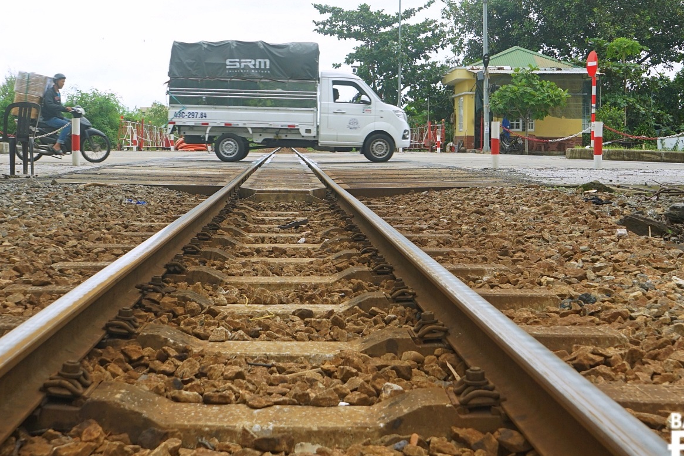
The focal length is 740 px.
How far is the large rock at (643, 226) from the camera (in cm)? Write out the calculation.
Opposite edges: (620, 220), (668, 232)
Physical size ≈ 30.9 cm
Size in pixels = √((668 − 620)² + (232 − 220)²) = 49 px
Distance = focal length × physical size ÷ size in pixels = 740 × 30.9 ÷ 49 = 466.7 cm
